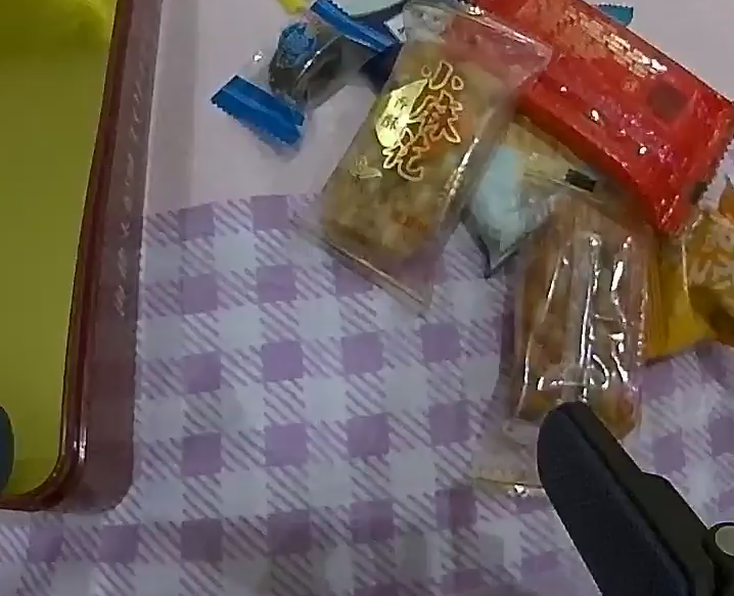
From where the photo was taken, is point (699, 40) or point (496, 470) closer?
point (496, 470)

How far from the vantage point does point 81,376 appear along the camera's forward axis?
0.143 metres

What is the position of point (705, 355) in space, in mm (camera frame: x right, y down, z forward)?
(126, 24, 209)

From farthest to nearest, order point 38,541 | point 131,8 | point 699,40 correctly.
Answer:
point 699,40
point 131,8
point 38,541

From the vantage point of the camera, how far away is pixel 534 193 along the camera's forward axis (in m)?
0.206

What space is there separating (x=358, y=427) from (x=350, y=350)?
0.025 meters

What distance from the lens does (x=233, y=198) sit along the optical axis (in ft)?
0.701

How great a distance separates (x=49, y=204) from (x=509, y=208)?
0.162 metres

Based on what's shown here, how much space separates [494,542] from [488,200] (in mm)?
110

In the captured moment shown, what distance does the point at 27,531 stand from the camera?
167mm

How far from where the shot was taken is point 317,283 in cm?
20.6

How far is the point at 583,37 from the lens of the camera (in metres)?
0.201

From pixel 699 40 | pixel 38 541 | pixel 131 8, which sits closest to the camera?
pixel 38 541

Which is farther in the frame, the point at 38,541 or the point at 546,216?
the point at 546,216

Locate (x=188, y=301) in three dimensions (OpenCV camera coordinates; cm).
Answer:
(-5.8, 0.2, 20.0)

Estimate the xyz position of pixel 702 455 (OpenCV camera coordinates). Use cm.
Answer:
(12.0, 5.8, 19.6)

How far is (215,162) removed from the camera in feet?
0.717

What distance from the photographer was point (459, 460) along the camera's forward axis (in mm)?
190

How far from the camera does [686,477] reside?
19.3 cm

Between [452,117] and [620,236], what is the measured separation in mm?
65

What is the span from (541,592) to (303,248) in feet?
0.451

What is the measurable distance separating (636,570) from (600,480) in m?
0.015

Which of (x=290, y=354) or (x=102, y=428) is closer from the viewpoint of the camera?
(x=102, y=428)
